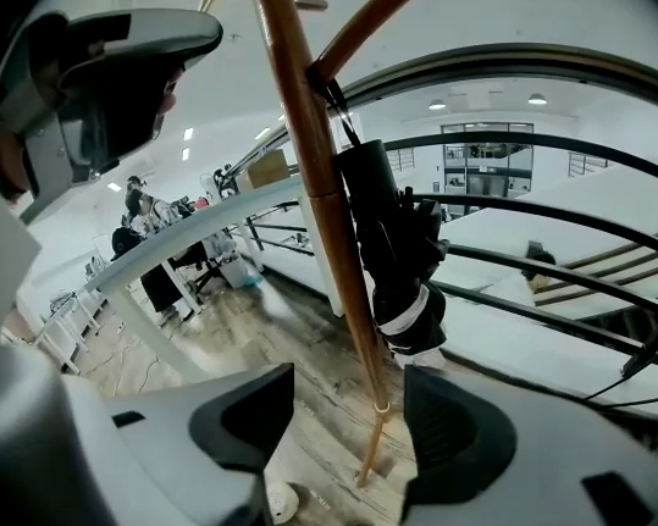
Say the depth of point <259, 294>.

1441mm

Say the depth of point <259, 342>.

980mm

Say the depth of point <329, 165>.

139mm

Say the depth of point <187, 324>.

1315mm

